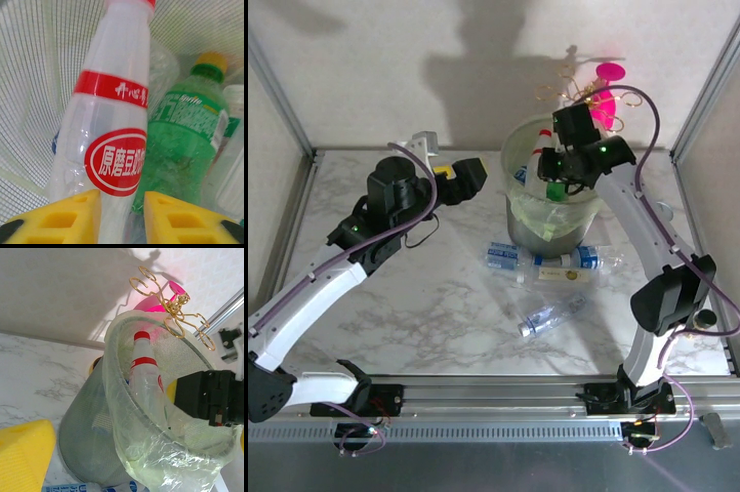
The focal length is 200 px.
- is the bin located at (x=85, y=421) on the gripper's right side
True or false?
- false
- How far does the arm still need to advance before the fingertips are even with the white bottle located at (x=144, y=375)? A rough figure will do.
- 20 centimeters ahead.
- Looking down the gripper's axis, how far ahead of the tips is the bin located at (x=85, y=421)? A rough figure will do.
- It's 17 centimeters.
